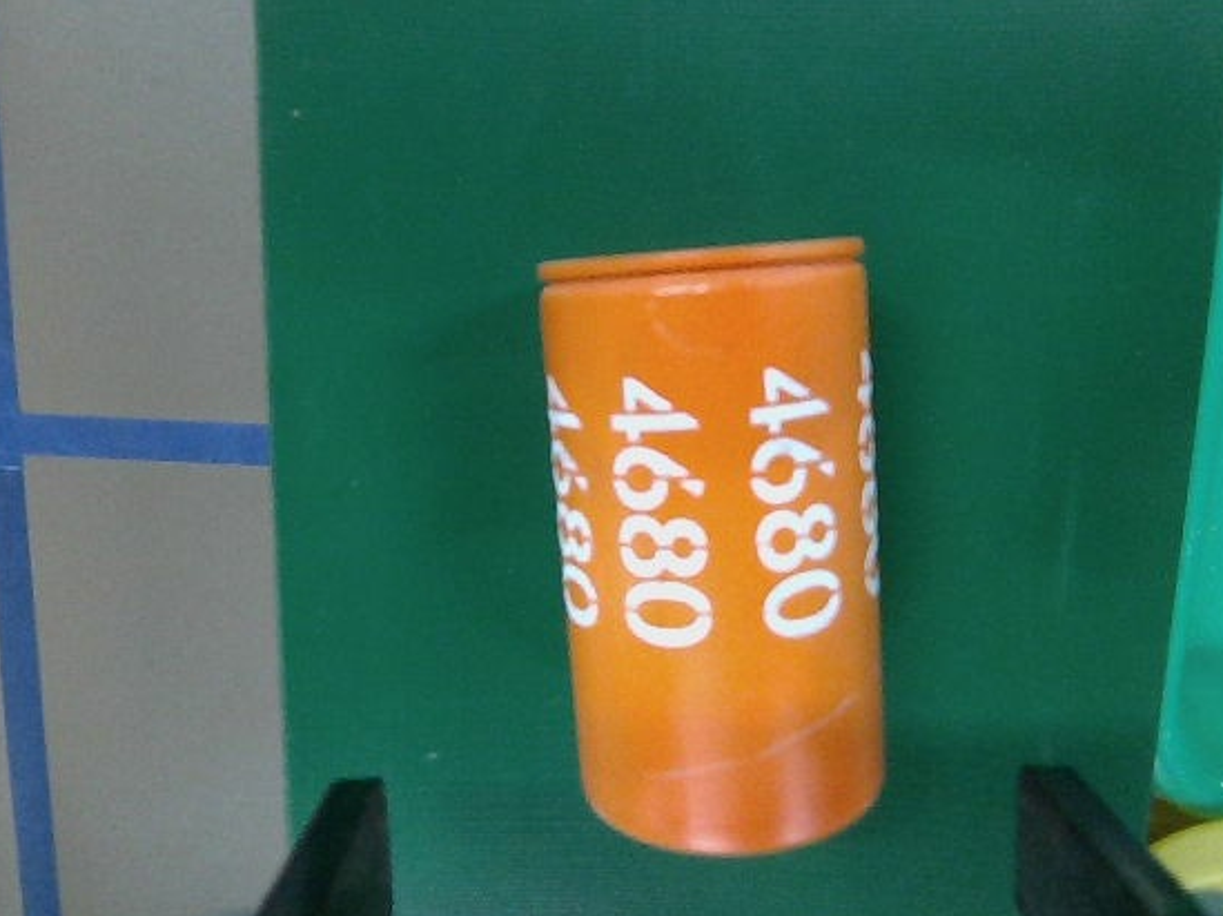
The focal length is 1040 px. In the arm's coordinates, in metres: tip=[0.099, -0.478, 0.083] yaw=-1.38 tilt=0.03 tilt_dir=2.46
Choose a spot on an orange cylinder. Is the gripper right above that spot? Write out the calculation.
Orange cylinder: at (707, 368)
Going straight down, the gripper lands at: (695, 796)
Gap right in the picture ~ 0.001 m
Gap up in the picture ~ 0.068 m
Picture right, in the arm's axes = (cos(yaw), sin(yaw)) = (cos(-1.38), sin(-1.38)) = (0.190, -0.982)
Picture up, in the arm's axes = (-sin(yaw), cos(yaw)) = (0.982, 0.190)
Move = gap right * picture right + gap up * picture up = 0.001 * (0.190, -0.982) + 0.068 * (0.982, 0.190) = (0.067, 0.012) m
New position = tip + move = (0.099, -0.478) + (0.067, 0.012) = (0.166, -0.466) m
Length of the move = sqrt(0.067**2 + 0.012**2) = 0.068 m
Lined up (within 0.02 m)? 0.068 >= 0.02, so no
